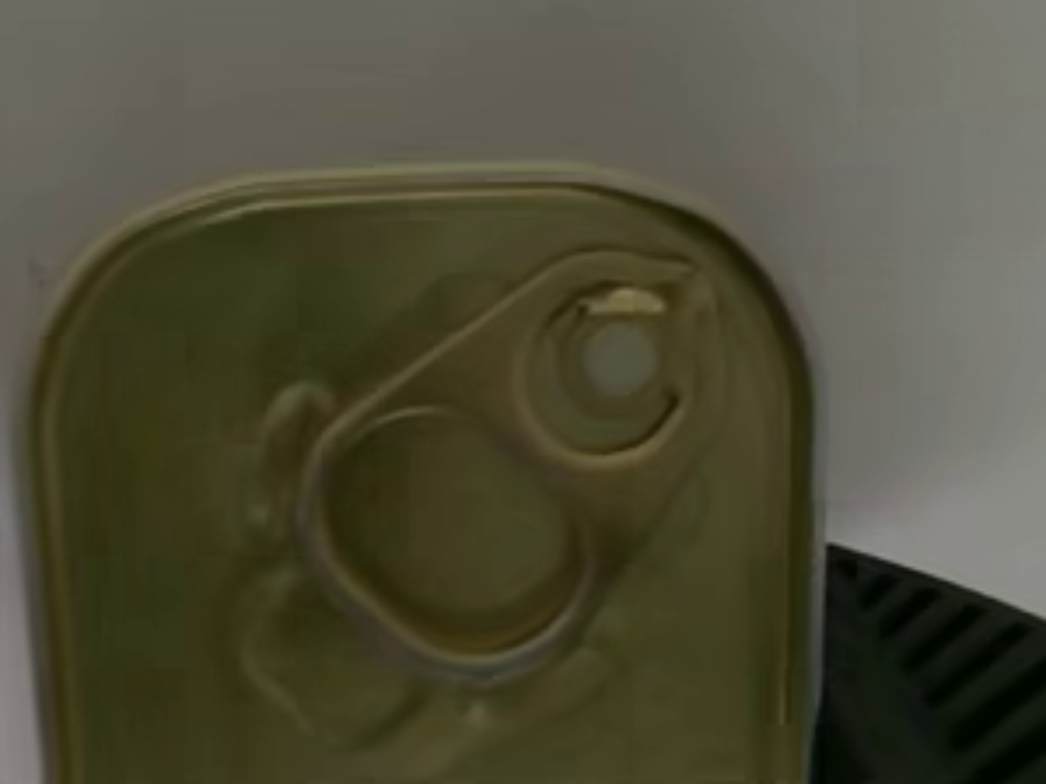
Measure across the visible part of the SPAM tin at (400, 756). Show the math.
Real size: about 5.7 cm
Endpoints: (47, 756), (806, 756)
Size in pixels = 806 - 47 = 759 px
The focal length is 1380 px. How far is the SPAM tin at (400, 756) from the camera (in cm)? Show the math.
Distance = focal length * real size / size in pixels = 1380 * 5.7 / 759 = 10.4 cm
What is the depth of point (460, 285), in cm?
9.6
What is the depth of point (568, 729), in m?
0.10
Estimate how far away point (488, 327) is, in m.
0.10
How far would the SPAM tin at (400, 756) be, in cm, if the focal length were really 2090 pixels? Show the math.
Distance = focal length * real size / size in pixels = 2090 * 5.7 / 759 = 15.7 cm
